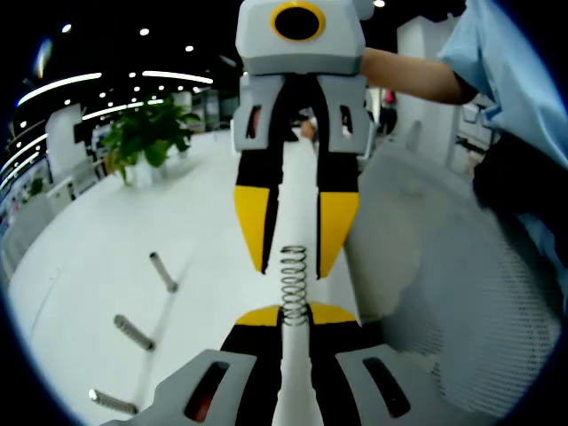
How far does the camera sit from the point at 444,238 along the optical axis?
0.143 metres

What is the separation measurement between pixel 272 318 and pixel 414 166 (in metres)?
0.239

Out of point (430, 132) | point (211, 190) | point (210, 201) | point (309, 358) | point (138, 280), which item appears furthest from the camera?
point (430, 132)

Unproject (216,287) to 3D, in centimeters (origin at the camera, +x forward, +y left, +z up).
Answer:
(20.1, 8.7, -8.3)

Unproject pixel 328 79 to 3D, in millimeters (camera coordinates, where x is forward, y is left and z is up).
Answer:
(95, -25, 88)

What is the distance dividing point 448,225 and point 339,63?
0.583ft

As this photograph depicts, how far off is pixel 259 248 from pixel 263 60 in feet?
0.377

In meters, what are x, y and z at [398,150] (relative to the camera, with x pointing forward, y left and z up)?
(0.235, -0.164, 0.100)

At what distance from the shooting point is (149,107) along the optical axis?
35.9 centimetres

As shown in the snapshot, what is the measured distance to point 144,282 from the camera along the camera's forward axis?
7.50 inches

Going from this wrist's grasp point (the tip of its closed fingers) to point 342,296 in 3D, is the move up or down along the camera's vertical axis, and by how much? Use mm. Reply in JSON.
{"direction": "down", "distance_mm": 30}

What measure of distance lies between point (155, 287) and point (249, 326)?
196mm

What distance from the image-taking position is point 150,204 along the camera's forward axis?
1.241ft

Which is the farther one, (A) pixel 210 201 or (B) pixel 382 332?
(A) pixel 210 201

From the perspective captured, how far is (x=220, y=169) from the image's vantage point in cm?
56.7

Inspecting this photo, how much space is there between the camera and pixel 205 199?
39.3cm

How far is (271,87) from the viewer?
10.1 cm

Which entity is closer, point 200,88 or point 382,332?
point 382,332

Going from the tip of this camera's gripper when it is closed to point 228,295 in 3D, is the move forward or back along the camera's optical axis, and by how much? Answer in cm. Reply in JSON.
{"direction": "forward", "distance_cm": 7.6}

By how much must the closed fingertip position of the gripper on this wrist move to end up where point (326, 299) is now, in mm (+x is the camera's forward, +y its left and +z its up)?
(74, -37, -32)

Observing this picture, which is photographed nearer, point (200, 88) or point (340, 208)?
point (340, 208)

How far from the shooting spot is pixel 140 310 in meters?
0.155

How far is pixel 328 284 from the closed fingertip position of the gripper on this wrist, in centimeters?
10.3

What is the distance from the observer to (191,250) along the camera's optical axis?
9.96 inches

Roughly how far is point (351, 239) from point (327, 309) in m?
0.191

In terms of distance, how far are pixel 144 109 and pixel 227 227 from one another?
1.472 feet

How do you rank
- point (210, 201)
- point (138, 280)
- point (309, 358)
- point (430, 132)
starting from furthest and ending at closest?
point (430, 132), point (210, 201), point (138, 280), point (309, 358)
